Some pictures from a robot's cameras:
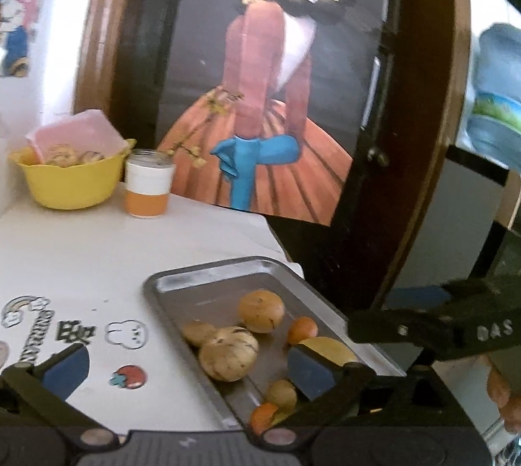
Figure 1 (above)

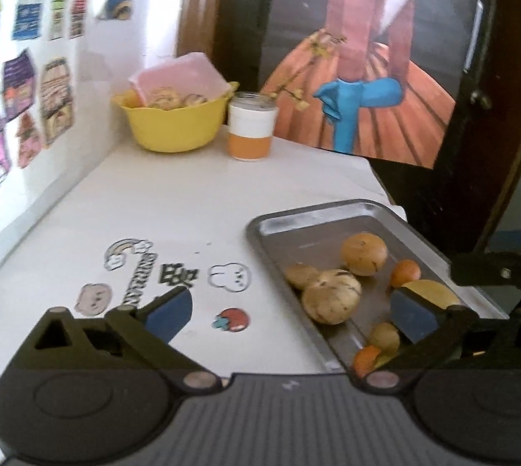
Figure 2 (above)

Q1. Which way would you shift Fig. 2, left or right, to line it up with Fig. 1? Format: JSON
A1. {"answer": "left"}

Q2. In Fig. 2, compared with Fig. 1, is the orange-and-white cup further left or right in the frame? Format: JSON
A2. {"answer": "right"}

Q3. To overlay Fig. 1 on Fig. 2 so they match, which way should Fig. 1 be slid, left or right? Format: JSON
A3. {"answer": "right"}

